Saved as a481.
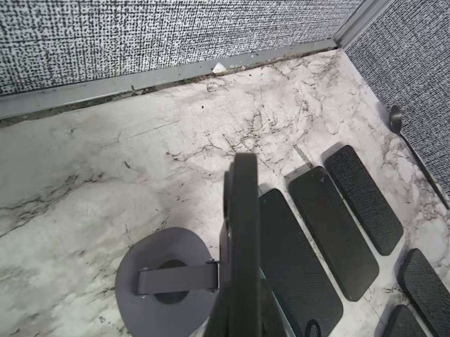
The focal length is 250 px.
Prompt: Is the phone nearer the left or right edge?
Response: right

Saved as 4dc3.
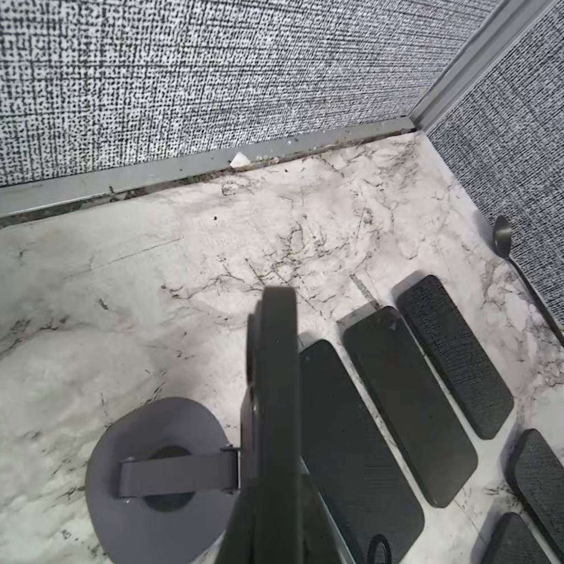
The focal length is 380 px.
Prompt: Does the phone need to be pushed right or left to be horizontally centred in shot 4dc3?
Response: left

